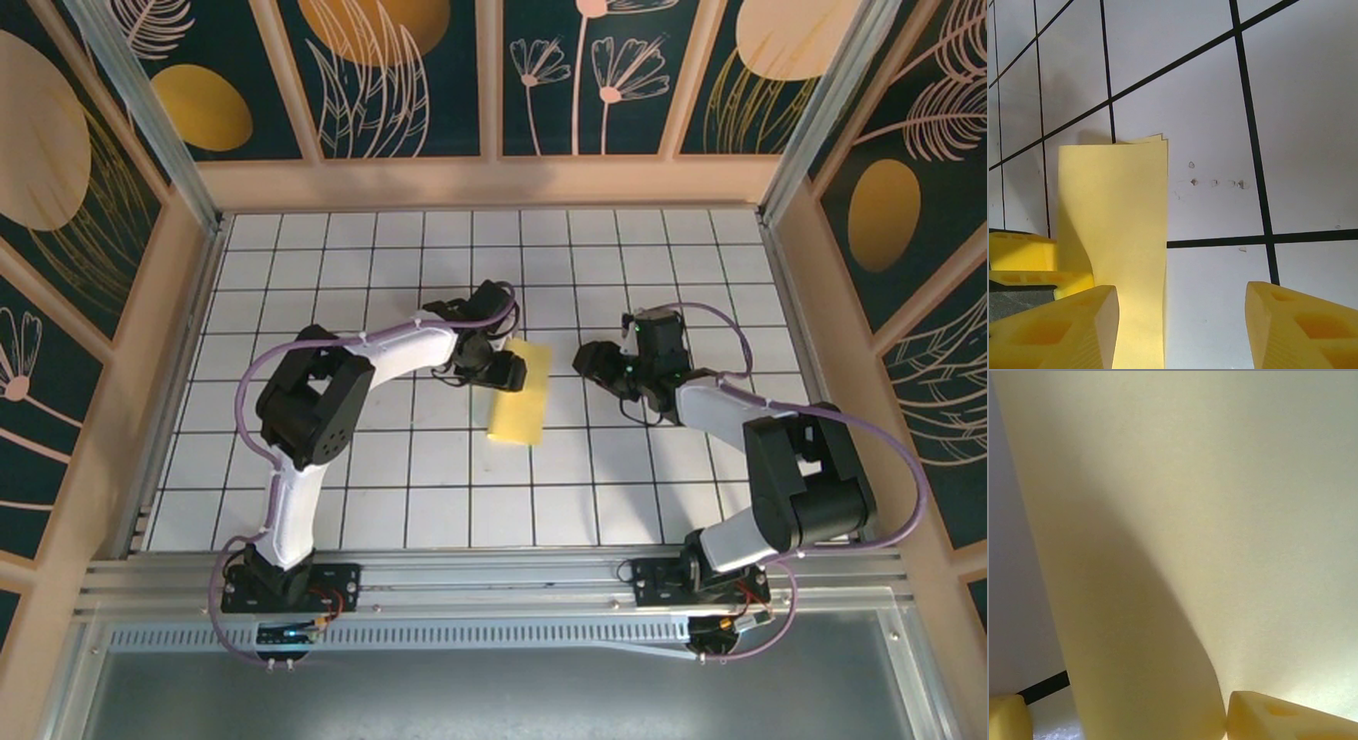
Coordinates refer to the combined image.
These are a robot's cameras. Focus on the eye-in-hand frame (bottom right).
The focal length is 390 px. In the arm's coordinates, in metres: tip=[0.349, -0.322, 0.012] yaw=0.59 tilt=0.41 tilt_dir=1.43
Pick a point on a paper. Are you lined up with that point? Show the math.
Paper: at (1198, 506)
Where the gripper would land: (1123, 708)
Offset right in the image ≈ 0.019 m
Offset up in the image ≈ 0.048 m
Image right, in the arm's axes = (cos(yaw), sin(yaw)) = (cos(0.59), sin(0.59)) = (0.831, 0.556)
Image up, in the arm's axes = (-sin(yaw), cos(yaw)) = (-0.556, 0.831)
Move = offset right × image right + offset up × image up = 0.019 × (0.831, 0.556) + 0.048 × (-0.556, 0.831) = (-0.011, 0.050) m
New position = tip + move = (0.349, -0.322) + (-0.011, 0.050) = (0.338, -0.272) m
Length of the move = √((-0.011)² + 0.050²) = 0.051 m
Lined up (within 0.02 m)? 0.051 ≥ 0.02, so no
